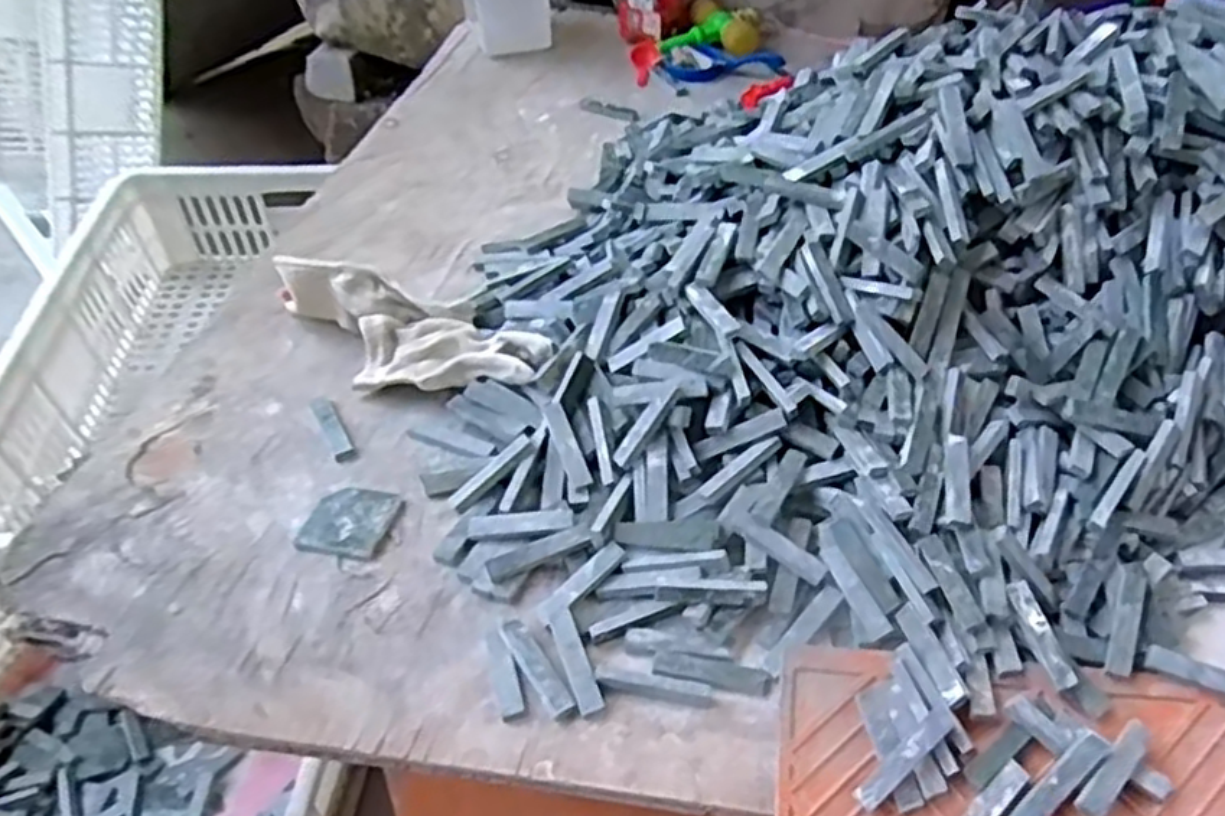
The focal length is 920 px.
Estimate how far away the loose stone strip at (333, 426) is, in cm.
63.8
